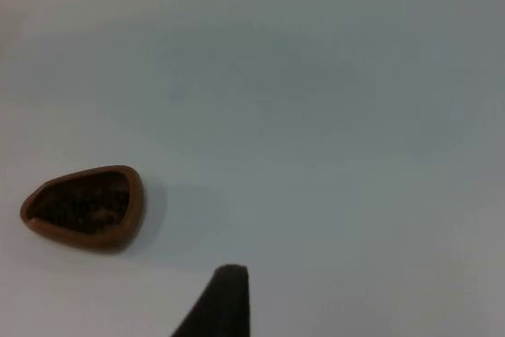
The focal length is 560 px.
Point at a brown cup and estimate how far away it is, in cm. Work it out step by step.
Location: (122, 178)
Edge pixels: (21, 207), (143, 207)
Span in the image = 143 − 21 = 122 px
Actual span ≈ 9.7 cm
Distance = focal length × actual span / span in the image = 560 × 9.7 / 122 = 44.5 cm
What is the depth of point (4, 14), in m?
0.639
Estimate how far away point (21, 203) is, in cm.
47.1
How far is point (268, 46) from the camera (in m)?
0.595
